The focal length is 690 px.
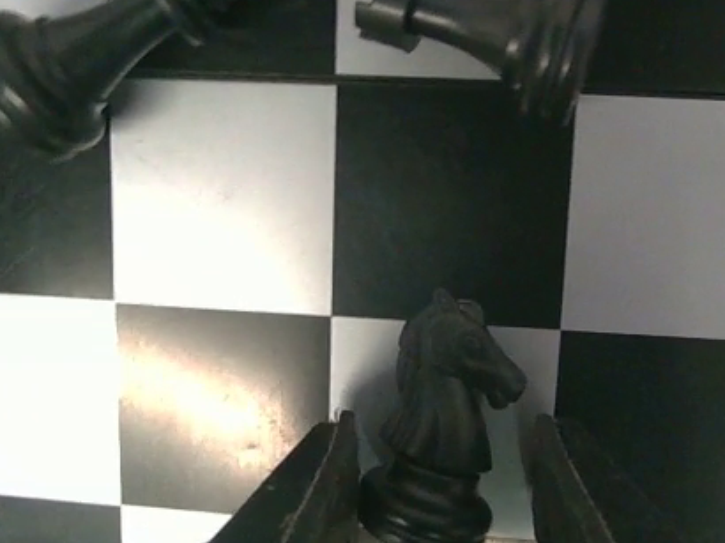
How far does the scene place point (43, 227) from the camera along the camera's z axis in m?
0.102

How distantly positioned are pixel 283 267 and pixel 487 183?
0.099 ft

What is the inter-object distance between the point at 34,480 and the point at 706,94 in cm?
11.1

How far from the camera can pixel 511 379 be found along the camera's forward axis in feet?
0.294

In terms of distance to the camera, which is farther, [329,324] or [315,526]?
[329,324]

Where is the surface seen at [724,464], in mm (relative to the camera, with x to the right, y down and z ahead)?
(50, 27, 93)

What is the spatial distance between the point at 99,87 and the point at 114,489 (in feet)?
0.197

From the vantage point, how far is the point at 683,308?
0.293 ft

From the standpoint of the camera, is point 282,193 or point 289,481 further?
point 282,193

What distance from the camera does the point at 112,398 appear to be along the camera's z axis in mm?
106

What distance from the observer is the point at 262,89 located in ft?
0.302

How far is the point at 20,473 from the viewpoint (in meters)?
0.111

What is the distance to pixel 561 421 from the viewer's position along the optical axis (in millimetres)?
89

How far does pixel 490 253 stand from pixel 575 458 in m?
0.029

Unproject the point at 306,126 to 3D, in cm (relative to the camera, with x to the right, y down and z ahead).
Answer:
(-0.7, -1.9, 9.2)

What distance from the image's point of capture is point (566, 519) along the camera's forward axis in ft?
0.232

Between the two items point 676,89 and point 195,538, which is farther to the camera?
point 195,538

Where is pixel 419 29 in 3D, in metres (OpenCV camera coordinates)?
(0.007, -0.028, 0.079)

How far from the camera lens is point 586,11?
6.9 centimetres

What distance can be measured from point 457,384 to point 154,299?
4.5cm

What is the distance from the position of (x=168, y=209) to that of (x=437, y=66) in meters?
0.042
